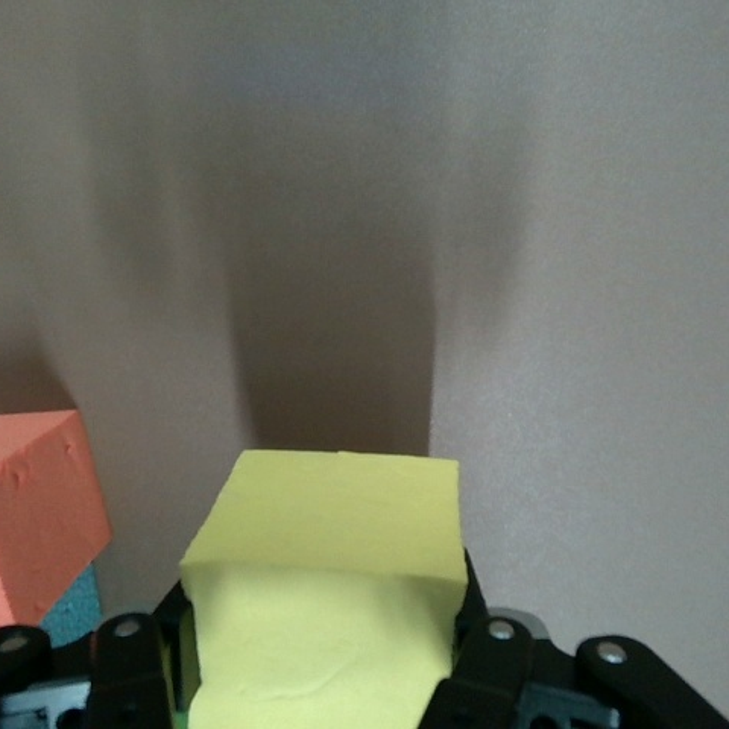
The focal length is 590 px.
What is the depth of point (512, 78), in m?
0.18
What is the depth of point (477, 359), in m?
0.21
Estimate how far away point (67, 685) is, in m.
0.10
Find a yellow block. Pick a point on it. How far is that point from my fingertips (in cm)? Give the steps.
Where the fingertips would meet: at (335, 593), depth ≈ 16.4 cm
Yellow block: at (325, 562), depth ≈ 12.4 cm
Ahead = object depth − fingertip depth = 12.4 − 16.4 = -4.0 cm
Right of the fingertips ≈ 0.1 cm
Down from the fingertips ≈ -2.2 cm
Straight-line distance = √(ahead² + right² + down²) = √((-4.0)² + 0.1² + (-2.2)²) = 4.6 cm
